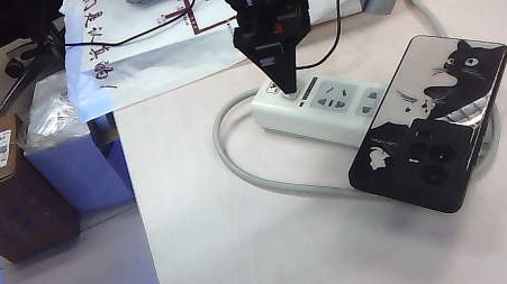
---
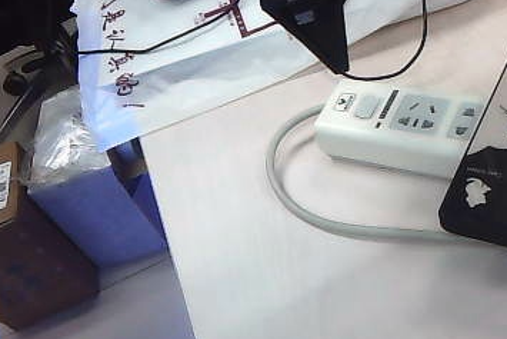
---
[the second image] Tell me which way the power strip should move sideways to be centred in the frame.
Left
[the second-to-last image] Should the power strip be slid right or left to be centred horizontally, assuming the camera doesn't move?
Left
